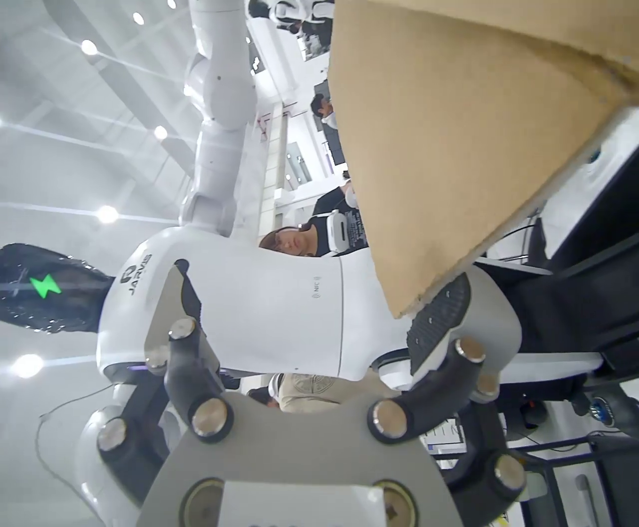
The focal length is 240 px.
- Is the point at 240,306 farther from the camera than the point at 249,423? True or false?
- True.
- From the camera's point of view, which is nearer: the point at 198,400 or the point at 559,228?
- Comparing how far the point at 198,400 and the point at 559,228 are from the camera, the nearer is the point at 198,400.
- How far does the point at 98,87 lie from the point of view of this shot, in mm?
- Relative to the camera, the point at 98,87 sits at a depth of 3477 mm.
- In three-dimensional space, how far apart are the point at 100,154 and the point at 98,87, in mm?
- A straight line from the point at 100,154 to the point at 98,87 would be 1109 mm long.
